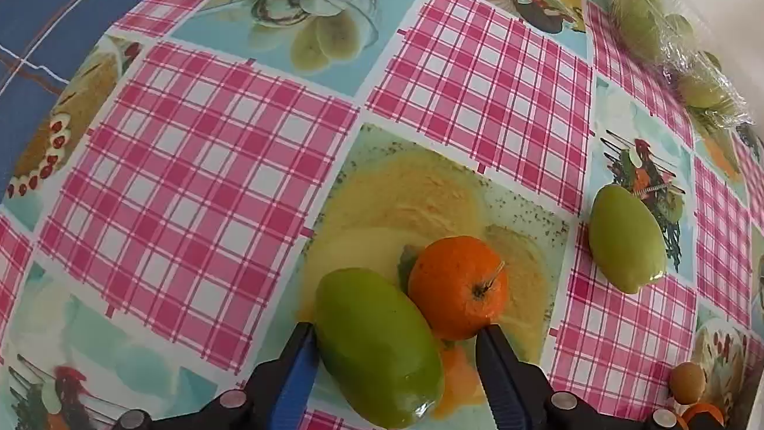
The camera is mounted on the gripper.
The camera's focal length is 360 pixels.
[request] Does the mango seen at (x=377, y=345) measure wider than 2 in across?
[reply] No.
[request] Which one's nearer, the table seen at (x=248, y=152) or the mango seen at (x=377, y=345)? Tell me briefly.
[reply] The mango, it seems.
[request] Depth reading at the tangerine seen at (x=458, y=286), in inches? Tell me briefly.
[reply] The camera is 4.6 in from the tangerine seen at (x=458, y=286).
